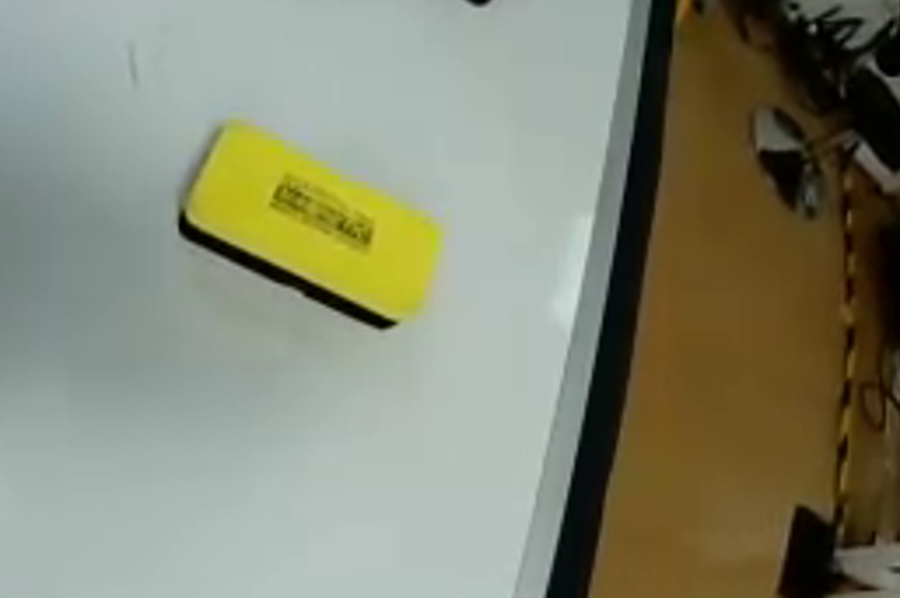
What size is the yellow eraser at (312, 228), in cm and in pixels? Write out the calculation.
Physical size ≈ 10.9 cm
Endpoints: (199, 172), (428, 286)
Size in the image = √((428 - 199)² + (286 - 172)²) = 256 px
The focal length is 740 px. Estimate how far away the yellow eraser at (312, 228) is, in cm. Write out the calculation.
Distance = focal length · physical size / size in the image = 740 · 10.9 / 256 = 31.5 cm
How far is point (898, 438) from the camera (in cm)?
204.4
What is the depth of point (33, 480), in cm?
23.4
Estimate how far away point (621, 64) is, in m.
0.488
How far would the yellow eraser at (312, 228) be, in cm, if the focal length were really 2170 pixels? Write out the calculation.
Distance = focal length · physical size / size in the image = 2170 · 10.9 / 256 = 92.4 cm
